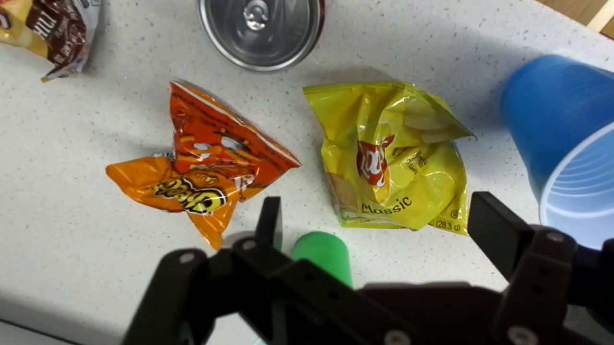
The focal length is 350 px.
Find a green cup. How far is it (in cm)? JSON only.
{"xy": [324, 254], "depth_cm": 33.3}
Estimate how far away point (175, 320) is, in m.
0.082
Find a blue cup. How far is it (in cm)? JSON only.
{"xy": [547, 105], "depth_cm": 19.6}
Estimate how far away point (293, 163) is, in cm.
30.5
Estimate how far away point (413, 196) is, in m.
0.261
